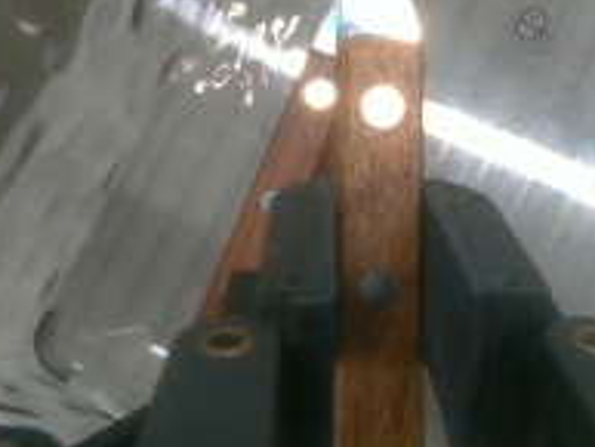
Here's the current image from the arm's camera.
From the viewpoint of this photo, the wooden-handled knife located at <380, 282> is 3in away.
As the crow flies, point <578, 189> to the wooden-handled knife located at <380, 282> is 3in.
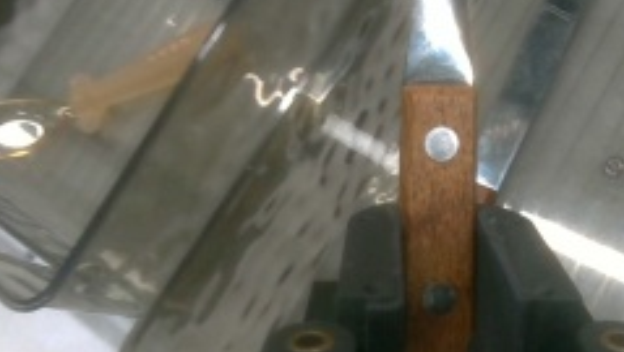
From the viewpoint of this photo, point <139, 207> is 7in away.
As the crow flies, point <484, 285> to point <90, 66> is 10in.
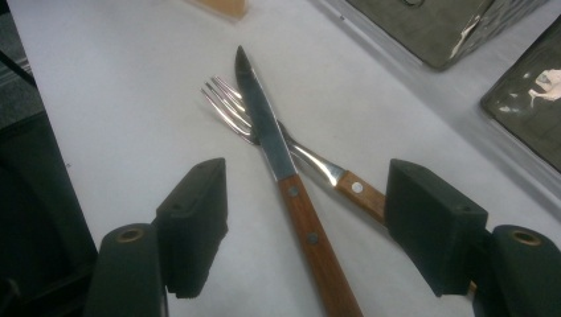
From the viewpoint of this photo, the wooden-handled knife located at <265, 124> is 7in away.
As the crow flies, point <31, 283> to the wooden-handled knife located at <265, 124> is 7in.
